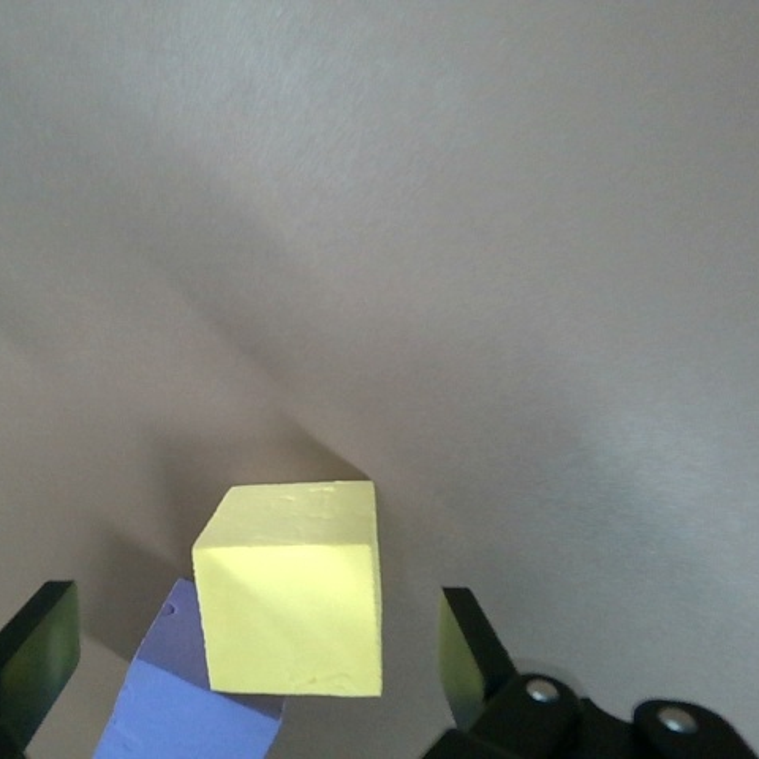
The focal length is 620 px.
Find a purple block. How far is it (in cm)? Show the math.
Location: (168, 715)
Endpoints: (131, 665), (278, 723)
Size in pixels = √((278 - 131)² + (723 - 665)²) = 158 px
Physical size ≈ 5.9 cm
Depth = focal length × physical size / size in pixels = 620 × 5.9 / 158 = 23.2 cm
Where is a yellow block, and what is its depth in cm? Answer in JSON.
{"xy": [286, 562], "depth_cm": 20.9}
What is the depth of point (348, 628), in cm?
21.2
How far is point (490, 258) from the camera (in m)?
0.23
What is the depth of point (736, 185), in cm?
21.9
